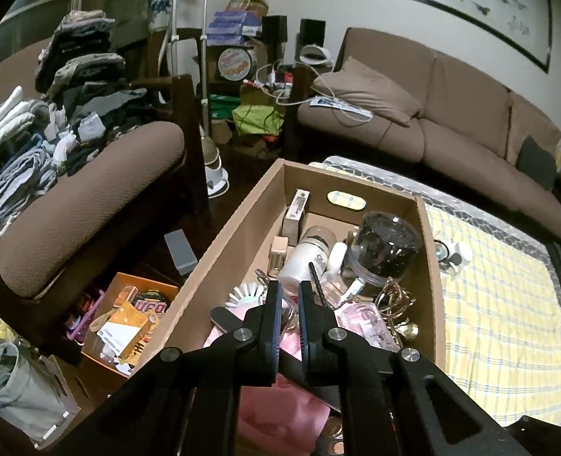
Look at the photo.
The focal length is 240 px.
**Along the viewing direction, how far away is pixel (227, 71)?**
127.5 centimeters

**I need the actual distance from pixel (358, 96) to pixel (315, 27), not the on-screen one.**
80.5 centimeters

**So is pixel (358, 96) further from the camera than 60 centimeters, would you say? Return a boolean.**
True

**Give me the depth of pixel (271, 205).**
33.5 centimeters

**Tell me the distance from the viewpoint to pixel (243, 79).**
127.4 centimeters

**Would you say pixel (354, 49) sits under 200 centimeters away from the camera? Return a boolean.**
True

